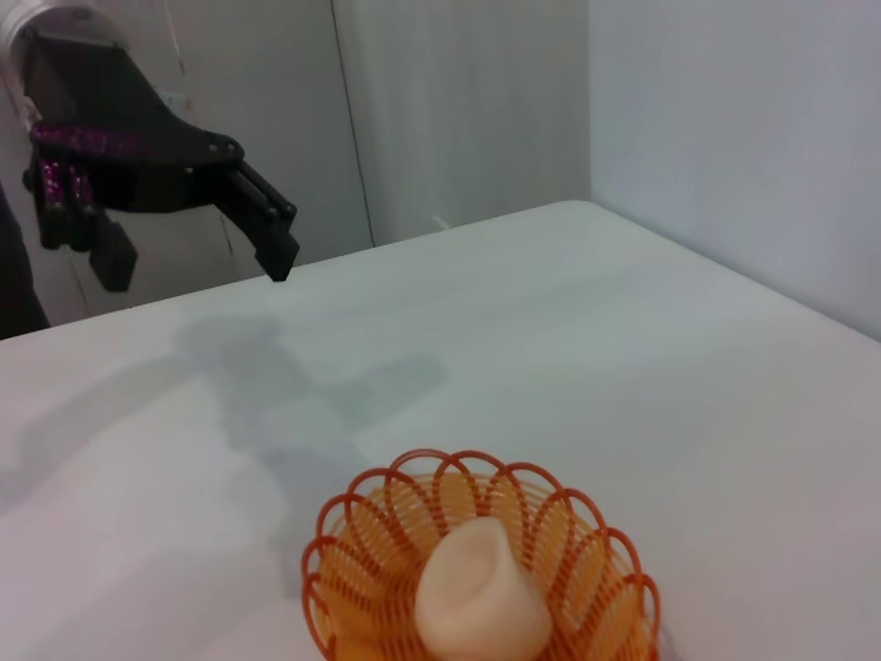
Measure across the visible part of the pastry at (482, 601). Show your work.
True span ≈ 5.2 cm
Opposite edges: (420, 638), (528, 575)
Apparent span = sqrt((528 - 420)^2 + (638 - 575)^2) = 125 px
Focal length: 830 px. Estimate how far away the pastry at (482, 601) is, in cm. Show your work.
Distance from the camera = focal length * true span / apparent span = 830 * 5.2 / 125 = 34.5 cm
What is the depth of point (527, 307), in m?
0.686
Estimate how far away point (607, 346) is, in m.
0.621
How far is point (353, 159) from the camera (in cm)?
177.1
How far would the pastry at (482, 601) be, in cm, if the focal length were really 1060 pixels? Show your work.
Distance from the camera = focal length * true span / apparent span = 1060 * 5.2 / 125 = 44.1 cm
